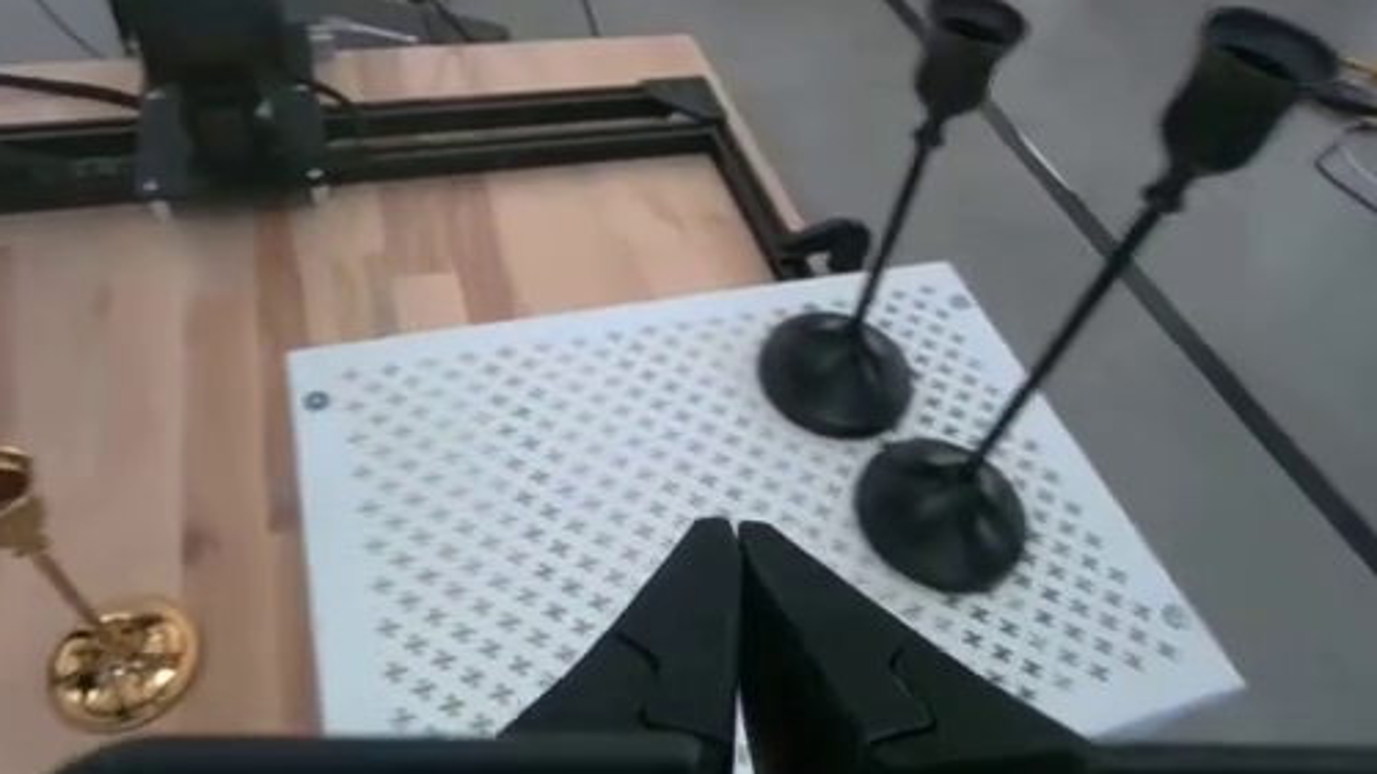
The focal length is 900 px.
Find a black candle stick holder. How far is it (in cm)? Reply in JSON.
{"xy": [940, 505], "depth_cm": 34.3}
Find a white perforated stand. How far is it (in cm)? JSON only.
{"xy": [524, 444], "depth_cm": 35.6}
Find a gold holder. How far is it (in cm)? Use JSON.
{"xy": [119, 673], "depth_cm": 42.3}
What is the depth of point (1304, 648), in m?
1.509
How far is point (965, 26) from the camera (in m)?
0.269
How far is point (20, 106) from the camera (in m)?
0.672
